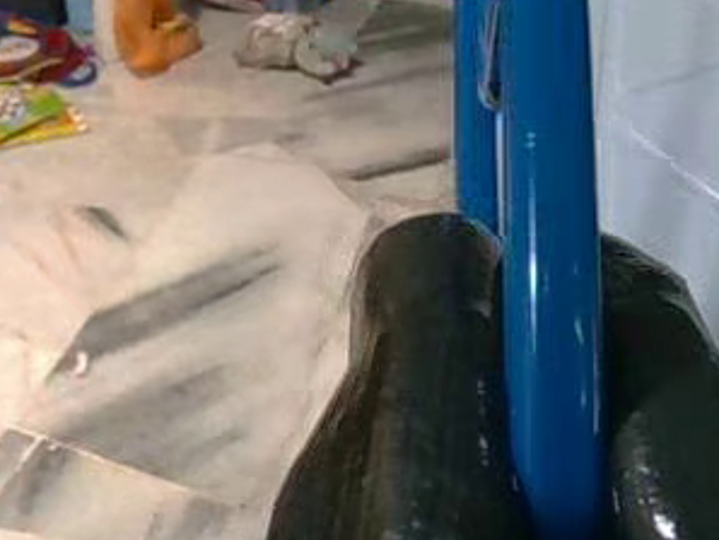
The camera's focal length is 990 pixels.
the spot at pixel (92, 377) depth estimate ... 1.239 meters
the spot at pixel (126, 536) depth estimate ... 1.056 meters
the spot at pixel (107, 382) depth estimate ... 1.232 meters
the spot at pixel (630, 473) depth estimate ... 0.061 meters
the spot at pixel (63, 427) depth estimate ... 1.174 meters
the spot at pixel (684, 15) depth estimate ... 0.356 meters
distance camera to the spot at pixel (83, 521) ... 1.070 meters
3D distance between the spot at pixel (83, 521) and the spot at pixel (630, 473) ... 1.080 meters
